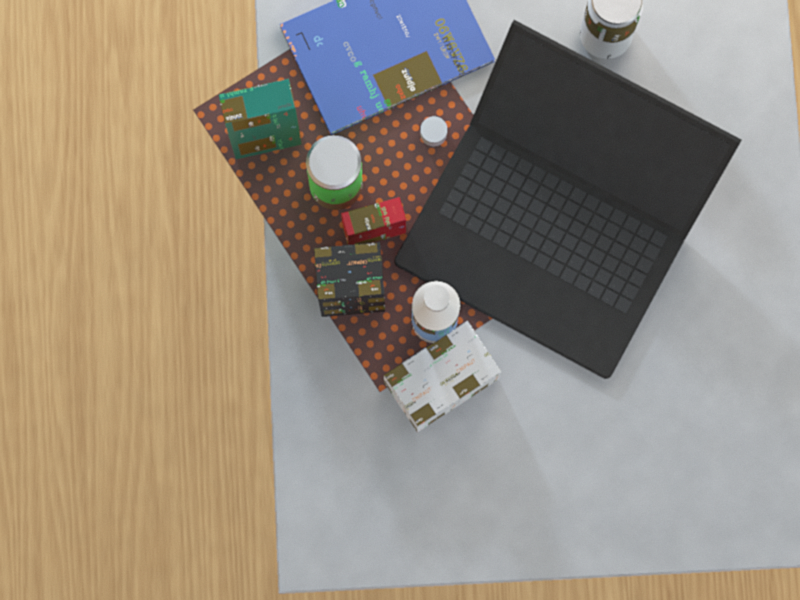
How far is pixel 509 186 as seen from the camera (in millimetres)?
2662

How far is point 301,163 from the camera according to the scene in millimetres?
2680

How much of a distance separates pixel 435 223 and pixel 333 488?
35.2cm

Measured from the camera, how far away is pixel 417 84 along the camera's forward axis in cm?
268.5

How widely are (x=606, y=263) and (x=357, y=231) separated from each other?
0.316m

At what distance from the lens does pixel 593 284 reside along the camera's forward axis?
2.640m

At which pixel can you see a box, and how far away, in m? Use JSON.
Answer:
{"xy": [261, 119], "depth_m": 2.528}

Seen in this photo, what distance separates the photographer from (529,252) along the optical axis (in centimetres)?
264.7

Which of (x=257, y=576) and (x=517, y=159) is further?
(x=257, y=576)

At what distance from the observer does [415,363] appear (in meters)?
2.571

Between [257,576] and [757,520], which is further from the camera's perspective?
[257,576]

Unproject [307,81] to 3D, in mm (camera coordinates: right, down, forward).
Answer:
(-116, -275, 2685)

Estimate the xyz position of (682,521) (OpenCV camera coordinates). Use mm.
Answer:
(344, 270, 2602)

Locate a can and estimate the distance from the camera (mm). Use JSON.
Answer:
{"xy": [334, 172], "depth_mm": 2553}

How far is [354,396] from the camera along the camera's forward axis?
262.8 centimetres

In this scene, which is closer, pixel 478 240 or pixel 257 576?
pixel 478 240

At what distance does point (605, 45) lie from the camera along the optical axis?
2646mm

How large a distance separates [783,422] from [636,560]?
0.250 metres

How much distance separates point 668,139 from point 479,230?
0.874ft
